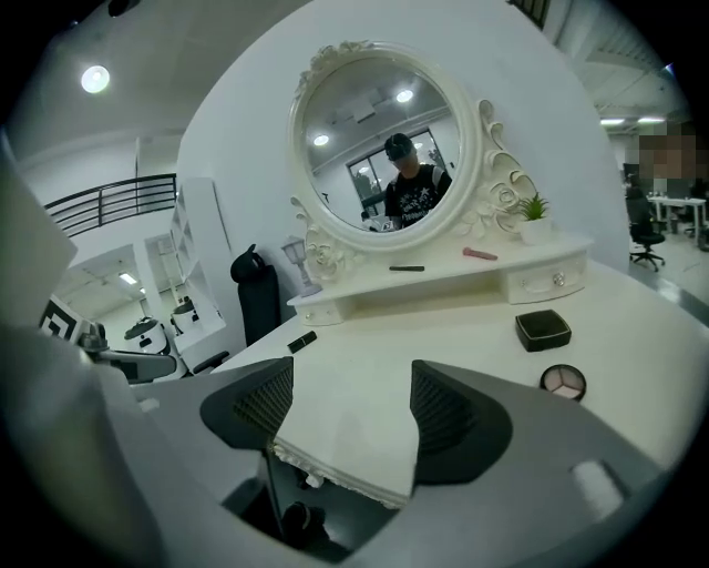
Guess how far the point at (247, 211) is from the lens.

829 mm

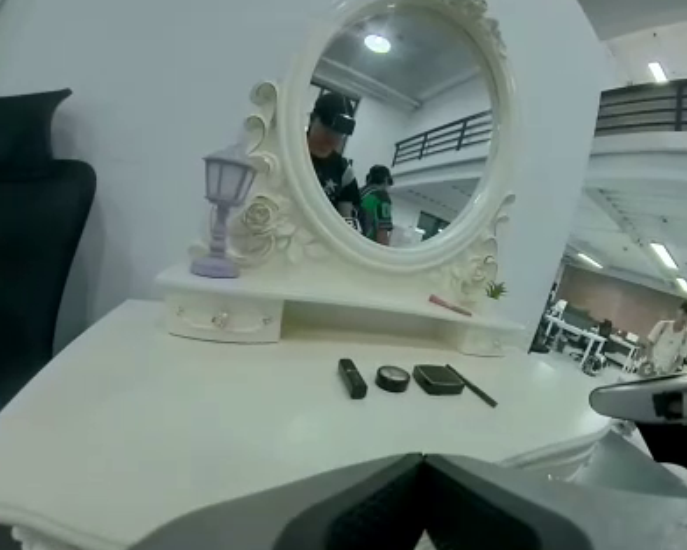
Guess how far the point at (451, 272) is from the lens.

607 mm

